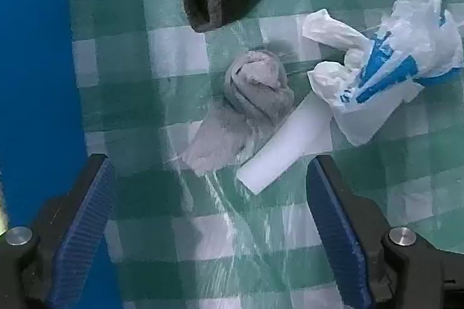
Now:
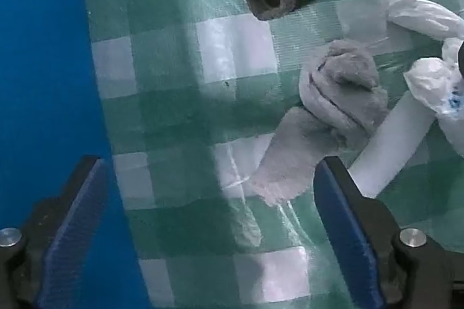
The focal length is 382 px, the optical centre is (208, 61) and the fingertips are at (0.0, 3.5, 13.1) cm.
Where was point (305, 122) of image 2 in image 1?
[227, 113]
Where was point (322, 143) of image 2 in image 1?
[240, 129]
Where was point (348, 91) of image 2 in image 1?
[259, 90]
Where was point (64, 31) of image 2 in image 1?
[53, 34]
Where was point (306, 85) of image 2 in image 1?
[228, 84]
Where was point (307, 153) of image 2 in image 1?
[228, 136]
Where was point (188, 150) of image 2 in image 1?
[137, 131]
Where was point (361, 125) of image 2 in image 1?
[268, 117]
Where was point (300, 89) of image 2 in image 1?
[225, 87]
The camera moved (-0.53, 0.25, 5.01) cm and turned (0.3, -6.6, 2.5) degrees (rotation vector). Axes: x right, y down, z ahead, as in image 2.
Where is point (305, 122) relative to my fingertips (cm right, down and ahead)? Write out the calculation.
Match in image 1: (227, 113)
Lens distortion: too large to triangulate
Depth ≈ 15.4 cm
Right of the camera ≈ 4.0 cm
Down from the camera ≈ 2.6 cm
From the fingertips = (right, down, depth) - fingertips = (4.0, 2.6, 15.4) - (0.0, 3.5, 13.1) = (4.0, -0.9, 2.3) cm
Between the fingers? no
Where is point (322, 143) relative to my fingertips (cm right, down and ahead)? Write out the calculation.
Match in image 1: (240, 129)
Lens distortion: too large to triangulate
Depth ≈ 15.0 cm
Right of the camera ≈ 4.7 cm
Down from the camera ≈ 3.4 cm
From the fingertips = (right, down, depth) - fingertips = (4.7, 3.4, 15.0) - (0.0, 3.5, 13.1) = (4.7, -0.1, 1.9) cm
Between the fingers? no
